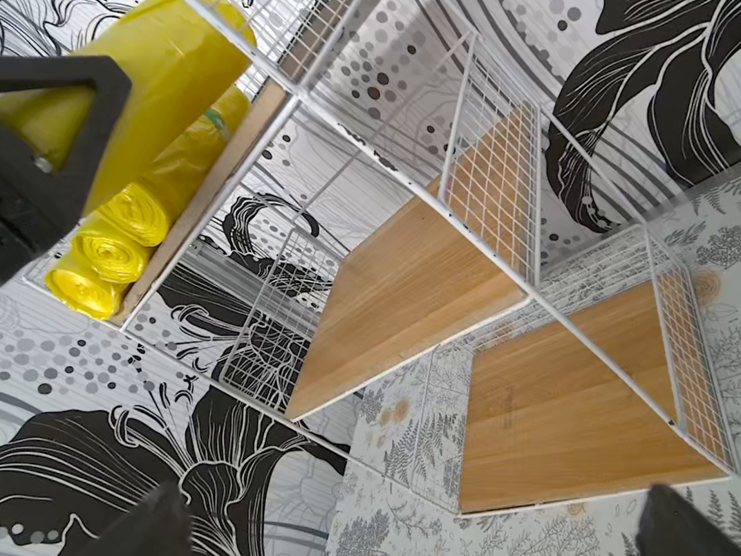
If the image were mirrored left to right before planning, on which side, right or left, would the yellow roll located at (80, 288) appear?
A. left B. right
B
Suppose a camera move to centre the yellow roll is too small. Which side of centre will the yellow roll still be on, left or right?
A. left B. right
A
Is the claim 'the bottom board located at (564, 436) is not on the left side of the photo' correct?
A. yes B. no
A
